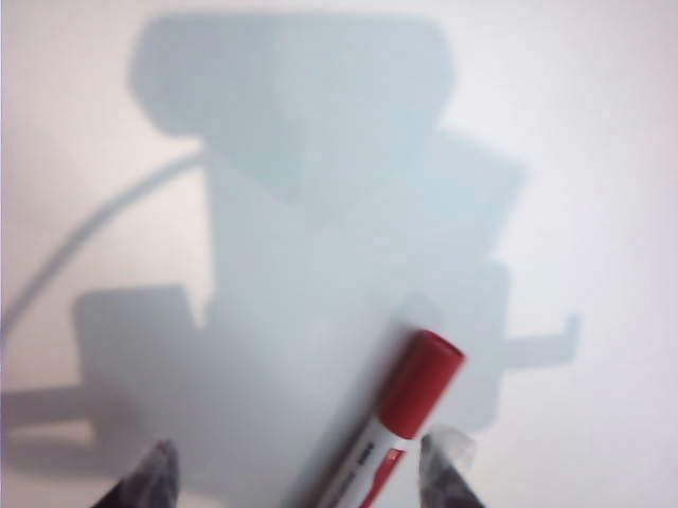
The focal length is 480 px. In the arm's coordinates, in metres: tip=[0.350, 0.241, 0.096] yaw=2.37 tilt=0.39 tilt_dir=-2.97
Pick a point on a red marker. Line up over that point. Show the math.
Red marker: at (431, 362)
Where the gripper would land: (275, 328)
Error right in the picture ~ 0.049 m
Error up in the picture ~ -0.012 m
Picture right, in the arm's axes = (cos(yaw), sin(yaw)) = (cos(2.37), sin(2.37)) = (-0.717, 0.697)
Picture up, in the arm's axes = (-sin(yaw), cos(yaw)) = (-0.697, -0.717)
Move = error right * picture right + error up * picture up = 0.049 * (-0.717, 0.697) + (-0.012) * (-0.697, -0.717) = (-0.027, 0.043) m
New position = tip + move = (0.350, 0.241) + (-0.027, 0.043) = (0.323, 0.284) m
Distance to move = sqrt((-0.027)**2 + 0.043**2) = 0.051 m
Lined up before moving (within 0.02 m)? 0.051 >= 0.02, so no
